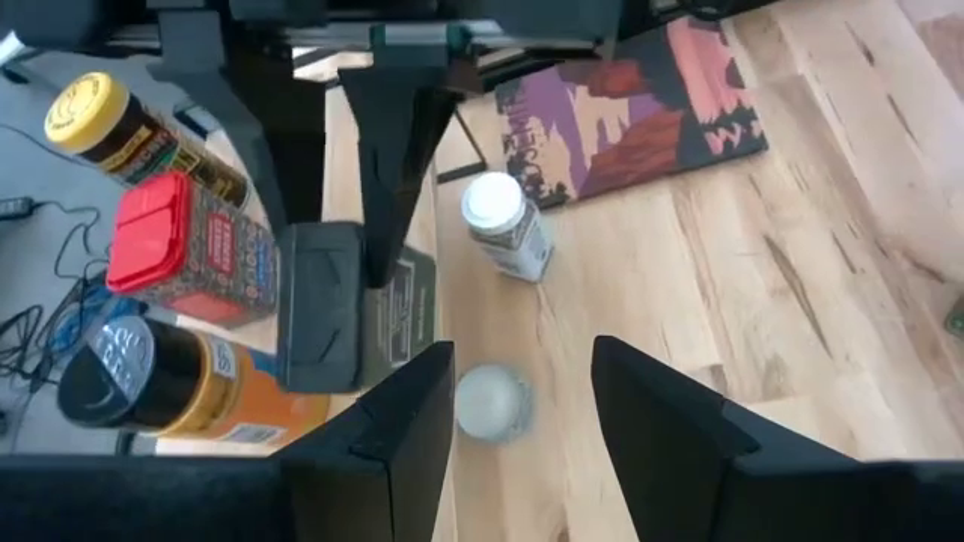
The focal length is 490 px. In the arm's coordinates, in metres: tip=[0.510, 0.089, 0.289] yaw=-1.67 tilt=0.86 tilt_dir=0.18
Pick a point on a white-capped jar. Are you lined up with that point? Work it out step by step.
White-capped jar: at (505, 226)
Going straight down, the gripper lands at: (626, 470)
Gap right in the image ≈ -0.053 m
Gap up in the image ≈ 0.147 m
Image right, in the arm's axes = (cos(yaw), sin(yaw)) = (cos(-1.67), sin(-1.67)) = (-0.099, -0.995)
Image up, in the arm's axes = (-sin(yaw), cos(yaw)) = (0.995, -0.099)
Move = gap right · image right + gap up · image up = -0.053 · (-0.099, -0.995) + 0.147 · (0.995, -0.099) = (0.152, 0.038) m
New position = tip + move = (0.510, 0.089) + (0.152, 0.038) = (0.662, 0.127) m
Distance to move = √(0.152² + 0.038²) = 0.157 m
Lined up (within 0.02 m)? 0.157 ≥ 0.02, so no
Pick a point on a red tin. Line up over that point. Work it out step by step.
Red tin: at (189, 249)
Going straight down, the gripper lands at: (626, 470)
Gap right in the image ≈ -0.192 m
Gap up in the image ≈ 0.094 m
Image right, in the arm's axes = (cos(yaw), sin(yaw)) = (cos(-1.67), sin(-1.67)) = (-0.099, -0.995)
Image up, in the arm's axes = (-sin(yaw), cos(yaw)) = (0.995, -0.099)
Move = gap right · image right + gap up · image up = -0.192 · (-0.099, -0.995) + 0.094 · (0.995, -0.099) = (0.113, 0.182) m
New position = tip + move = (0.510, 0.089) + (0.113, 0.182) = (0.623, 0.271) m
Distance to move = √(0.113² + 0.182²) = 0.214 m
Lined up already (within 0.02 m)? 0.214 ≥ 0.02, so no
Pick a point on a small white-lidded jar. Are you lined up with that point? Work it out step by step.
Small white-lidded jar: at (493, 405)
Going straight down, the gripper lands at: (626, 470)
Gap right in the image ≈ -0.088 m
Gap up in the image ≈ 0.046 m
Image right, in the arm's axes = (cos(yaw), sin(yaw)) = (cos(-1.67), sin(-1.67)) = (-0.099, -0.995)
Image up, in the arm's axes = (-sin(yaw), cos(yaw)) = (0.995, -0.099)
Move = gap right · image right + gap up · image up = -0.088 · (-0.099, -0.995) + 0.046 · (0.995, -0.099) = (0.054, 0.083) m
New position = tip + move = (0.510, 0.089) + (0.054, 0.083) = (0.564, 0.172) m
Distance to move = √(0.054² + 0.083²) = 0.099 m
Lined up (within 0.02 m)? 0.099 ≥ 0.02, so no
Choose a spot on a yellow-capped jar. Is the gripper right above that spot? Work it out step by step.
Yellow-capped jar: at (106, 127)
Going straight down, the gripper lands at: (626, 470)
Gap right in the image ≈ -0.240 m
Gap up in the image ≈ 0.164 m
Image right, in the arm's axes = (cos(yaw), sin(yaw)) = (cos(-1.67), sin(-1.67)) = (-0.099, -0.995)
Image up, in the arm's axes = (-sin(yaw), cos(yaw)) = (0.995, -0.099)
Move = gap right · image right + gap up · image up = -0.240 · (-0.099, -0.995) + 0.164 · (0.995, -0.099) = (0.187, 0.223) m
New position = tip + move = (0.510, 0.089) + (0.187, 0.223) = (0.697, 0.312) m
Distance to move = √(0.187² + 0.223²) = 0.291 m
Lined up (within 0.02 m)? 0.291 ≥ 0.02, so no
